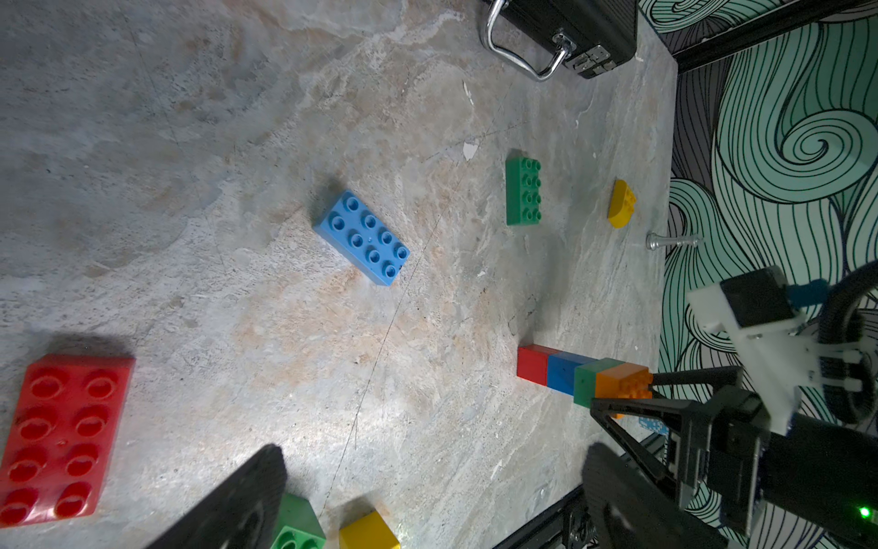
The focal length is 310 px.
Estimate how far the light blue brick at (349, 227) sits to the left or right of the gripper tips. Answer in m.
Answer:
0.057 m left
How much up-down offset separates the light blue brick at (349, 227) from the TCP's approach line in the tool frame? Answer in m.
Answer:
0.024 m up
